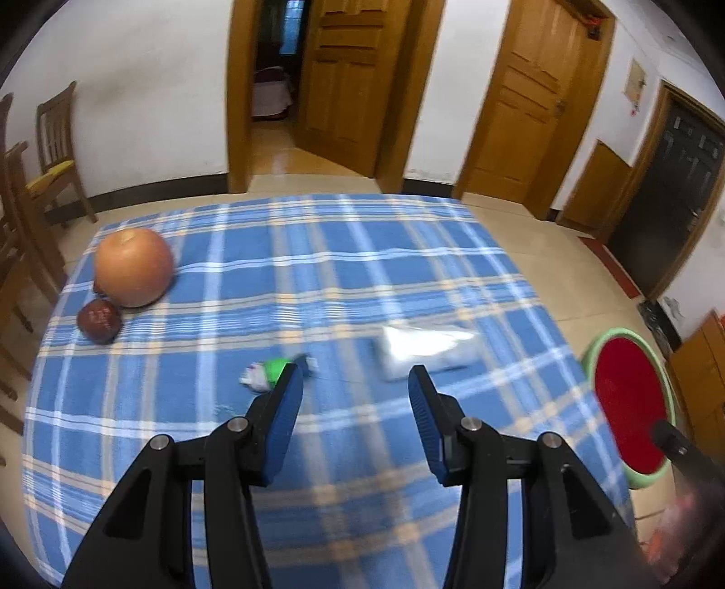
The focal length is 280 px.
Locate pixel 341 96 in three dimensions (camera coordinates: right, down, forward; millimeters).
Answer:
(-133, -1301, 1496)

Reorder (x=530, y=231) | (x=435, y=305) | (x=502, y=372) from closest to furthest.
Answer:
(x=502, y=372), (x=435, y=305), (x=530, y=231)

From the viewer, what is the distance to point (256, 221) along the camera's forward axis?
289mm

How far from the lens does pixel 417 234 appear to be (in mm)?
314

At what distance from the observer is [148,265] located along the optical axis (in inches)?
6.71

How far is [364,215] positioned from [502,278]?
0.581 ft

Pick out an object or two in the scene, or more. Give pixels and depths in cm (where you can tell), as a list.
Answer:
- large orange-coloured round fruit [134, 267]: 16.1 cm
- flat whitish plastic bag [424, 351]: 18.1 cm
- small crumpled green-and-white wrapper [267, 374]: 15.8 cm
- tabletop [272, 272]: 24.0 cm
- dark red smaller fruit [98, 320]

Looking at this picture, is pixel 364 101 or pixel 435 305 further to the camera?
pixel 364 101

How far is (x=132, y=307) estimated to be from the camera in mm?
179

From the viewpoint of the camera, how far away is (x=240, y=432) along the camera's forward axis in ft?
0.22

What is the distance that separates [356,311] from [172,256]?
0.17 meters

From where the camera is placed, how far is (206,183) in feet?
4.23

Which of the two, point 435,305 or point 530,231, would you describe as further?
point 530,231

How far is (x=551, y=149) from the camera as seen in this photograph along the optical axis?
1.60 m

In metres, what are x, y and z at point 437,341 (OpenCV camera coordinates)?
(0.052, 0.032, 0.185)

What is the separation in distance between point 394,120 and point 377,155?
1.012ft

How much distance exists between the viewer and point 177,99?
0.88 m

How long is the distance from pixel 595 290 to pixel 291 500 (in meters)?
2.06
